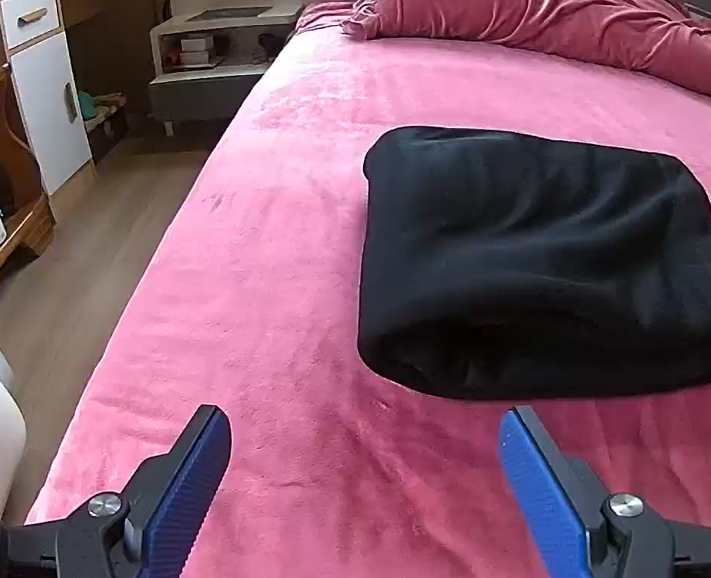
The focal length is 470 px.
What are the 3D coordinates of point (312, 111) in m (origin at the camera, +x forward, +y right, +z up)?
(0.601, -0.058, 0.239)

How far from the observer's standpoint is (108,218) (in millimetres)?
1224

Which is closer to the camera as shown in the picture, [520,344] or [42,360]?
[520,344]

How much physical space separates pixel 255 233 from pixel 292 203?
5.1 cm

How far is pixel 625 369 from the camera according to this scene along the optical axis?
0.262 metres

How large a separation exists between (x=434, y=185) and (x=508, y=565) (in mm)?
240

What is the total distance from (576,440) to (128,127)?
1.965 m

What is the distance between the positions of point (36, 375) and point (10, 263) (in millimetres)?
477

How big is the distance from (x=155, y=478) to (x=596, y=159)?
15.14 inches

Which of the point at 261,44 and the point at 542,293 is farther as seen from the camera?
the point at 261,44

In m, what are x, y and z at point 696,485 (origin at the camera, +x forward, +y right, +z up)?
(0.222, 0.216, -0.126)

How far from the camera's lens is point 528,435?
0.329ft

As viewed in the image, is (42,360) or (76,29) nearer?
(42,360)

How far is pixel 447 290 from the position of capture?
23.7 centimetres

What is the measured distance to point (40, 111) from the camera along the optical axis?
1.072 meters

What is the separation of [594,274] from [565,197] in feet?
0.267

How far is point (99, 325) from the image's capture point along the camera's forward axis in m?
0.912

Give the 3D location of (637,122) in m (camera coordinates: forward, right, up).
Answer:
(0.647, 0.470, 0.276)

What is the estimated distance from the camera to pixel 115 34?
158.7 cm

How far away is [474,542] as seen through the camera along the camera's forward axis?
0.688 feet

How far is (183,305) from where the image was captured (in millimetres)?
336

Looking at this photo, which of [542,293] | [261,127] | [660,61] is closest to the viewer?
[542,293]

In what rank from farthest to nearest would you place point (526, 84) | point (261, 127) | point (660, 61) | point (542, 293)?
point (660, 61), point (526, 84), point (261, 127), point (542, 293)
